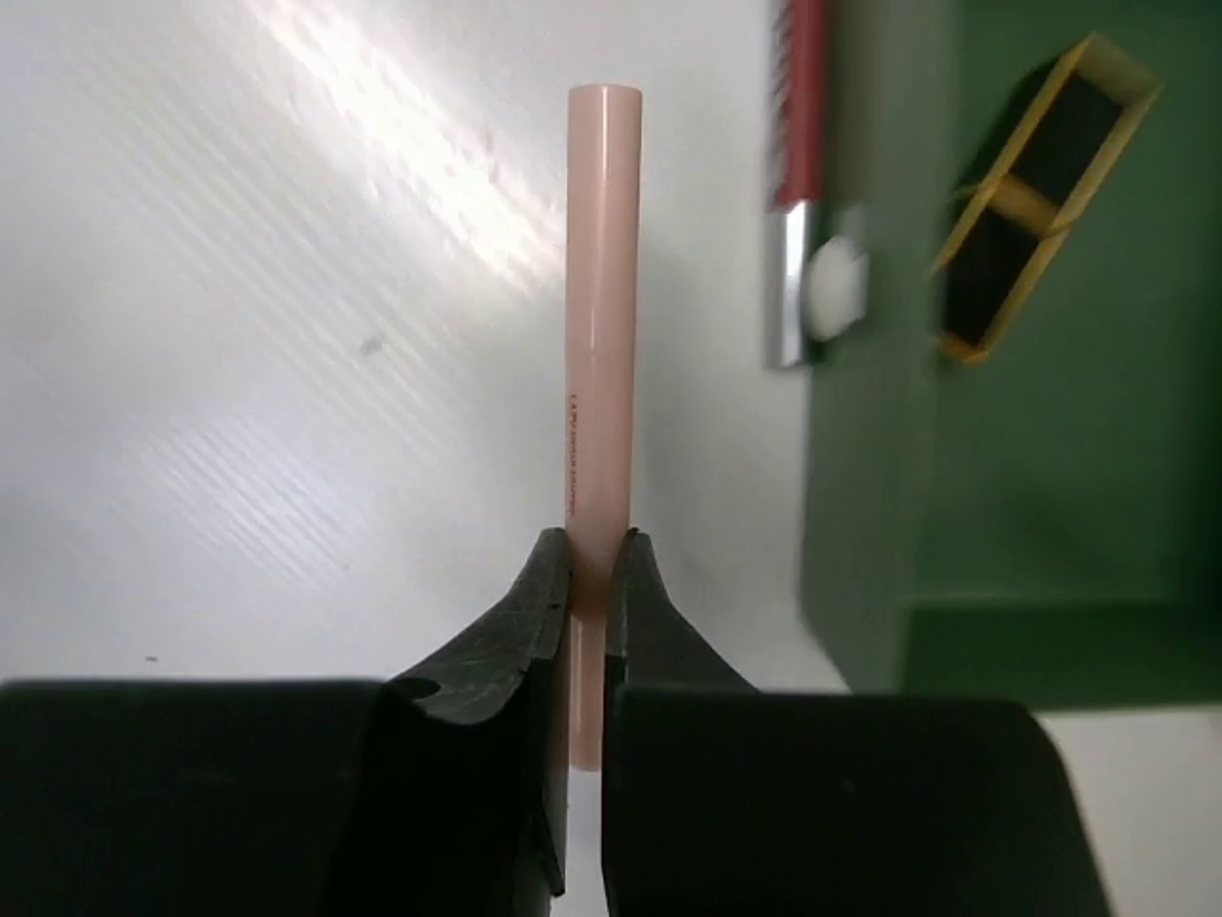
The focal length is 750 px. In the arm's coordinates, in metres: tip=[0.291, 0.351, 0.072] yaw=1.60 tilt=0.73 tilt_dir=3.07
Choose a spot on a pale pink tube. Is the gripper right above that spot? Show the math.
Pale pink tube: pixel (604, 113)
Where the gripper would land: (589, 492)
Offset right in the picture: about 0.001 m
Offset up in the picture: about 0.077 m
Picture right, in the arm's axes = (cos(yaw), sin(yaw)) = (cos(1.60), sin(1.60)) = (-0.029, 1.000)
Picture up, in the arm's axes = (-sin(yaw), cos(yaw)) = (-1.000, -0.029)
Move = offset right * picture right + offset up * picture up = 0.001 * (-0.029, 1.000) + 0.077 * (-1.000, -0.029) = (-0.077, -0.001) m
New position = tip + move = (0.291, 0.351) + (-0.077, -0.001) = (0.214, 0.350) m
Length of the move = sqrt((-0.077)^2 + (-0.001)^2) = 0.077 m
Lined up (within 0.02 m)? 0.077 >= 0.02, so no
